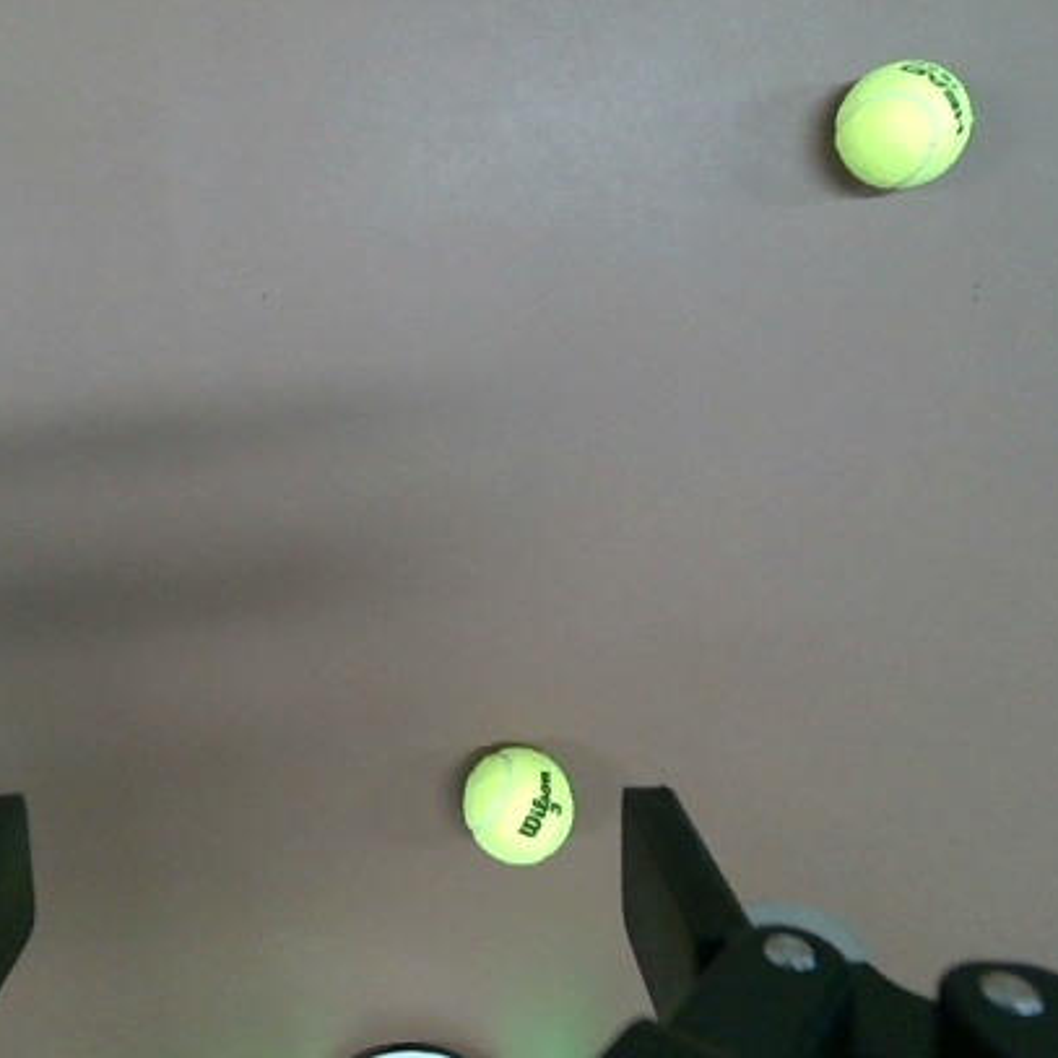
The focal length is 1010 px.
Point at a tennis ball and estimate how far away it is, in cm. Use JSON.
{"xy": [903, 120], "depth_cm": 51.8}
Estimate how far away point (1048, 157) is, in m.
0.574
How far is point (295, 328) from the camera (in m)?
0.604
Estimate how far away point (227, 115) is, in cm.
58.0
